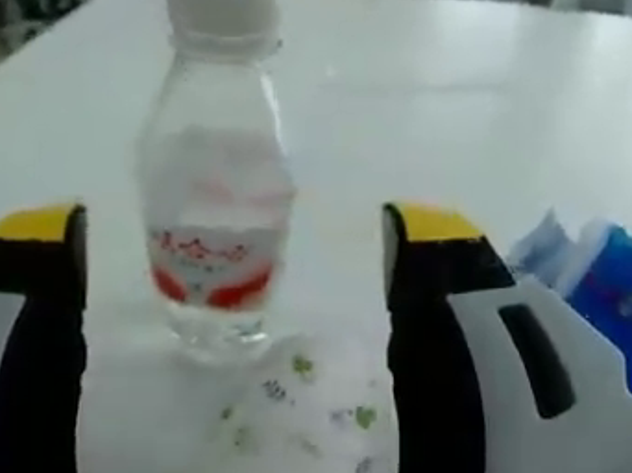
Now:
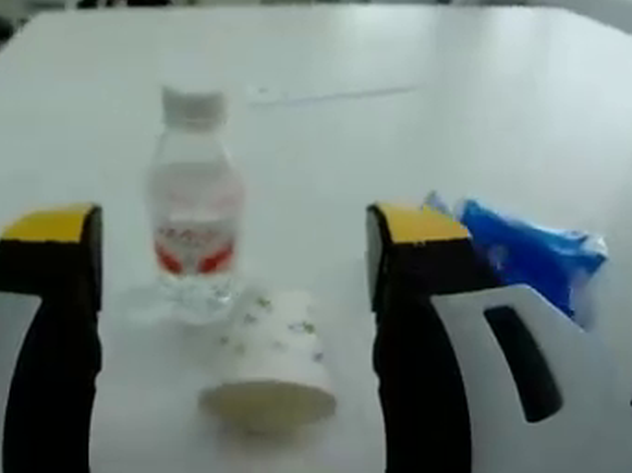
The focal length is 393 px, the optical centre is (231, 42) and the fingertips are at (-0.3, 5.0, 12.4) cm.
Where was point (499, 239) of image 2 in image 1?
out of view
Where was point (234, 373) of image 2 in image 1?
out of view
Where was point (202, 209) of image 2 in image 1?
[238, 207]
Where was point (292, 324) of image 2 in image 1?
[340, 410]
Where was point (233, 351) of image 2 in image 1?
[235, 439]
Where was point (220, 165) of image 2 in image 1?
[265, 139]
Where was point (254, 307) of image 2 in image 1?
[286, 370]
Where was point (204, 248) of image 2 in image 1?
[223, 273]
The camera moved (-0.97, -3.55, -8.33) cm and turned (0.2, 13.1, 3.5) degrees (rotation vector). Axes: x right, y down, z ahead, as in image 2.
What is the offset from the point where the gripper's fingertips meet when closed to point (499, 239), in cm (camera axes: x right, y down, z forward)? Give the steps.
In image 1: out of view, so can't triangulate
Estimated depth ~ 20.2 cm
Right of the camera ~ 18.8 cm
Down from the camera ~ 13.9 cm
Offset = (right, down, depth) - fingertips = (18.8, 13.9, 20.2) - (-0.3, 5.0, 12.4) = (19.1, 8.9, 7.8) cm
Between the fingers? no
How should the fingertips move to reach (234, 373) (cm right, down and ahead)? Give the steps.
In image 1: out of view, so can't triangulate
Estimated depth ~ 13.8 cm
Right of the camera ~ 0.2 cm
Down from the camera ~ 15.8 cm
Offset = (right, down, depth) - fingertips = (0.2, 15.8, 13.8) - (-0.3, 5.0, 12.4) = (0.5, 10.8, 1.4) cm
Between the fingers? no
